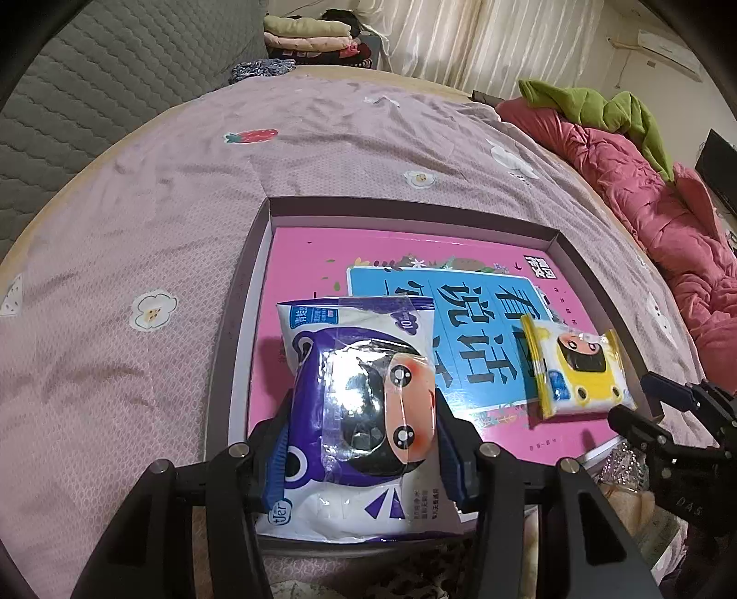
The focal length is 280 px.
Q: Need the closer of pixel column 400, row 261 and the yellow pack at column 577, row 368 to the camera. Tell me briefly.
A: Looks like the yellow pack at column 577, row 368.
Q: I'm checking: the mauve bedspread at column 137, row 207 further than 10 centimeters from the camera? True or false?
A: true
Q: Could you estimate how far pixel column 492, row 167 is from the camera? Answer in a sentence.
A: It's about 36.5 centimeters away.
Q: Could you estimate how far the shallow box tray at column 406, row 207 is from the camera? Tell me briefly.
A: Depth: 22.5 centimeters.
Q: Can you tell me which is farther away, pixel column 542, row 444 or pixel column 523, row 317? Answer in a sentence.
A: Pixel column 523, row 317 is farther.
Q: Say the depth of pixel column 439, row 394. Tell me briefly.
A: Roughly 10.5 centimeters from the viewpoint.
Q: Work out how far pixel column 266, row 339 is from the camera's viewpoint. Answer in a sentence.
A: The depth is 15.6 centimeters.
